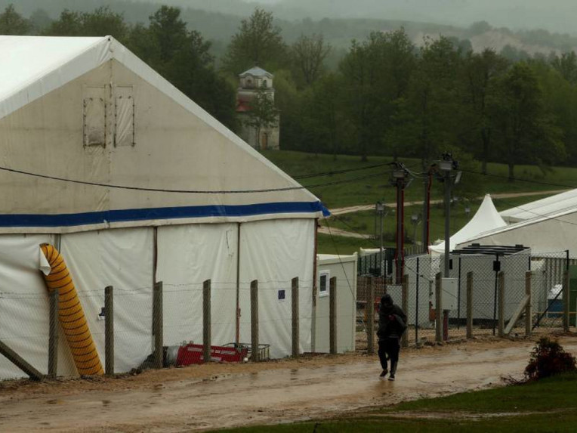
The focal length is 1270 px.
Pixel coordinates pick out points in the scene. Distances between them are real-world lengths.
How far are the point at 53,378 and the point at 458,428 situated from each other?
8110 millimetres

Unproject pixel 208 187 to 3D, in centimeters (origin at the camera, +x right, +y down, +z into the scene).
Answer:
(-175, -63, 2785)

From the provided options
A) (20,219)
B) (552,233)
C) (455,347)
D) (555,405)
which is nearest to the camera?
(555,405)

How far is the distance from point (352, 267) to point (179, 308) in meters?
8.09

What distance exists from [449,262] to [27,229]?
2139 cm

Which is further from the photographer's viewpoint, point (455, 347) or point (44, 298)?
point (455, 347)

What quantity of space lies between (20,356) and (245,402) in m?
5.26

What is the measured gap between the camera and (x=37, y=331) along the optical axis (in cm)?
2329

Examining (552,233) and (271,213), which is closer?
(271,213)

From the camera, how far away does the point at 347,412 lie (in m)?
18.5

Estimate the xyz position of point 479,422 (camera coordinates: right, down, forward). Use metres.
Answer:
(2.56, 2.76, 16.97)

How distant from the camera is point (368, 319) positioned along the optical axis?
27.7 m

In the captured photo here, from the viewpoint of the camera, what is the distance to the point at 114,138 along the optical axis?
2547 centimetres

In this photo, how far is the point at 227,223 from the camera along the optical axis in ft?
92.6

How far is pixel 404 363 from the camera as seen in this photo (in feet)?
83.5

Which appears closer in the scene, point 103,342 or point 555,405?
point 555,405

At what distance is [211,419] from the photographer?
700 inches

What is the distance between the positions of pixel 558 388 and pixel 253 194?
1058 centimetres

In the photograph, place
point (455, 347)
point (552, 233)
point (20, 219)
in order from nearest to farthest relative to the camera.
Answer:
1. point (20, 219)
2. point (455, 347)
3. point (552, 233)

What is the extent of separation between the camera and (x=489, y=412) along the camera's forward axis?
18.4 meters

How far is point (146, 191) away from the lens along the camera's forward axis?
2622 cm

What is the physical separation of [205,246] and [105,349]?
5.37m

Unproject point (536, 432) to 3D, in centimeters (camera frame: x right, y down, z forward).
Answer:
(302, 263, 1546)
